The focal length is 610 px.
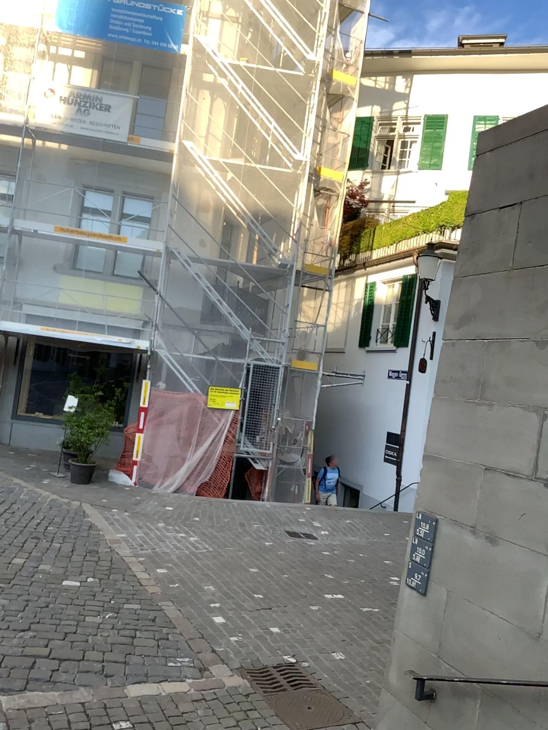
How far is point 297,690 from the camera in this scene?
4453mm

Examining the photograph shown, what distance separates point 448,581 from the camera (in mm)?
2662

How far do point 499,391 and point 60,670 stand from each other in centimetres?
357

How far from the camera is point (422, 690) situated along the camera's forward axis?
271 cm

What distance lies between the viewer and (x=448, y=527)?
107 inches

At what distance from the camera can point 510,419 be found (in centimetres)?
252

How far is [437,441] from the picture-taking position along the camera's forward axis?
2.89 m

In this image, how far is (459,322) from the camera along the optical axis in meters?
2.90

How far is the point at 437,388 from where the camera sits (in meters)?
2.95

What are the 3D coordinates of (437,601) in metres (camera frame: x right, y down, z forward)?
(0.73, 1.09, 2.71)

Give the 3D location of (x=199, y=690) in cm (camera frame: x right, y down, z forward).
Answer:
(-51, 232, 425)

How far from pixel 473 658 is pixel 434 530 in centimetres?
55

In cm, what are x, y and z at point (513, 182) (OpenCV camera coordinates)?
(108, -78, 274)

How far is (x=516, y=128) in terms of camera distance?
2787 mm
